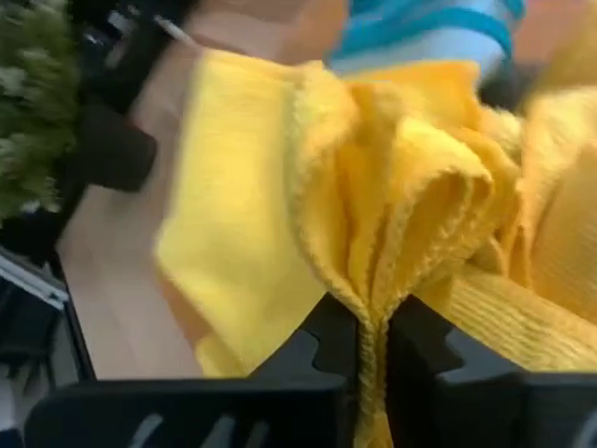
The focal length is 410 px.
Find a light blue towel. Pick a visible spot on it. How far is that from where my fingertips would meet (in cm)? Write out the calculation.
Where the fingertips would meet: at (368, 296), depth ≈ 10.9 cm
Light blue towel: at (401, 31), depth ≈ 14.5 cm
Ahead = object depth - fingertip depth = 14.5 - 10.9 = 3.6 cm
Right of the fingertips ≈ 1.5 cm
Down from the fingertips ≈ -8.9 cm
Straight-line distance = √(ahead² + right² + down²) = √(3.6² + 1.5² + (-8.9)²) = 9.7 cm
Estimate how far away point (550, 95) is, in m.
0.13
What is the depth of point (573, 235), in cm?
11.0
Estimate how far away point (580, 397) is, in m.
0.04
